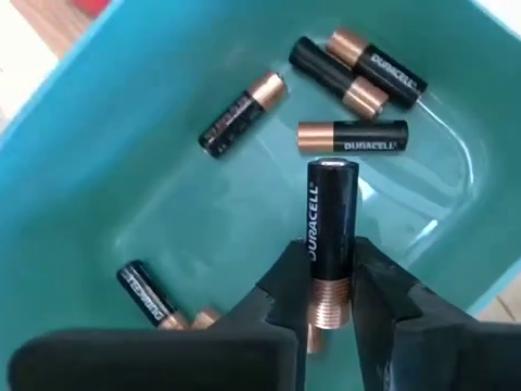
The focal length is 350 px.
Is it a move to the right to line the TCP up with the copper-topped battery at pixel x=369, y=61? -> Yep.
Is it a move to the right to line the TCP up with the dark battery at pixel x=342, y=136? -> Yep.
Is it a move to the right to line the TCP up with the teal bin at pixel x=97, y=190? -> Nope.
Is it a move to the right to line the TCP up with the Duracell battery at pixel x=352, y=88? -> Yep.
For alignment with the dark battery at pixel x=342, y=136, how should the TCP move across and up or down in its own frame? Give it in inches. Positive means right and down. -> 0.6, -1.0
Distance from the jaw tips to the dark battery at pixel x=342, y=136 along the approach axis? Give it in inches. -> 2.3
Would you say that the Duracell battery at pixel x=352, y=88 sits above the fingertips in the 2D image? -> Yep.
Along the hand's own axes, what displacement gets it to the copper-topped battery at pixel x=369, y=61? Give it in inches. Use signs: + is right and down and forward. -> 1.1, -2.3, 2.8
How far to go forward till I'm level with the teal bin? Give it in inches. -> 1.9
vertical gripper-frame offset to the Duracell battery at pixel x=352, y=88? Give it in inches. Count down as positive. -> -1.8
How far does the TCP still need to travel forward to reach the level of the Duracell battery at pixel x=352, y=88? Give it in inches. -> 2.7
